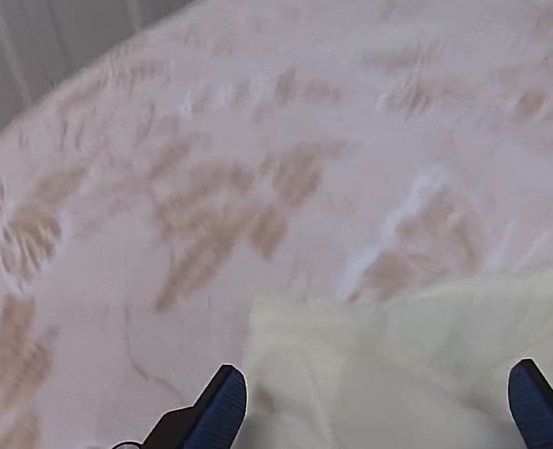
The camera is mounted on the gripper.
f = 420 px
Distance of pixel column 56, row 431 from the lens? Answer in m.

roughly 0.144 metres

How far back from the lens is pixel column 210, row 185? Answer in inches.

roughly 9.2 inches

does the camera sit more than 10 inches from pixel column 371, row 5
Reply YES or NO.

YES

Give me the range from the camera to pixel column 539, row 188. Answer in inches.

roughly 7.8 inches

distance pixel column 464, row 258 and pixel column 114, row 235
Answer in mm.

roughly 178 millimetres

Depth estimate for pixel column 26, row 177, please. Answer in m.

roughly 0.275 metres

